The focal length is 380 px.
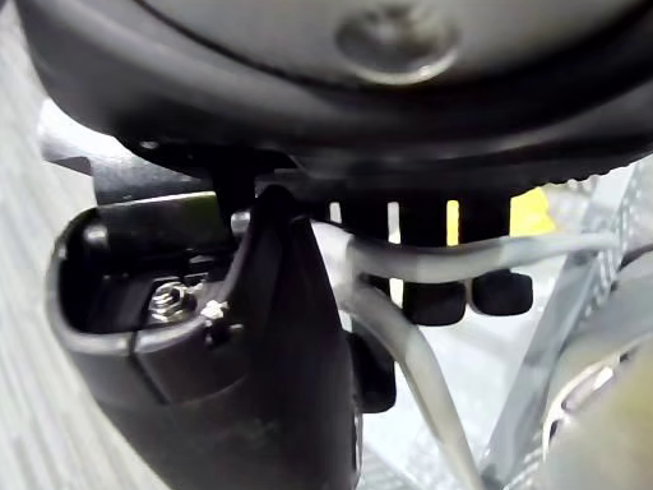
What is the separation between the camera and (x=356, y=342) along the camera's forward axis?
0.352 ft

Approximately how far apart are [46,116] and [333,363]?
63mm

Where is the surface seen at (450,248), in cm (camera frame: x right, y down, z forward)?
(3.3, 0.1, 9.9)

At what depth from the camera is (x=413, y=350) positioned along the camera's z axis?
103 mm

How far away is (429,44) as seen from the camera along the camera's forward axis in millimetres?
46

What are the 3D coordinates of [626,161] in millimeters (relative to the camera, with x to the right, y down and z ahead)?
(54, -15, 65)

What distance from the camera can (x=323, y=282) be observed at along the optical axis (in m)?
0.071

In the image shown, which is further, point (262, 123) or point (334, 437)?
point (334, 437)

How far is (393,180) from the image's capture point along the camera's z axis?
70 millimetres

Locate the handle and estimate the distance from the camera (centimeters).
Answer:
[457, 262], 9.7 centimeters

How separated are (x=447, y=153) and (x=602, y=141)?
0.084 ft

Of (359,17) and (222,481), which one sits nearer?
(359,17)

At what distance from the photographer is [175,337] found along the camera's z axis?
0.049 metres

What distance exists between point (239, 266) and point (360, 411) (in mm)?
82

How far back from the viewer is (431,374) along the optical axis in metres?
0.107

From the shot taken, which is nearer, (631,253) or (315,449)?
(315,449)

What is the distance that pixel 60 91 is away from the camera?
0.183 feet

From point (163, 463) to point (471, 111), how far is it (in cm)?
7.2
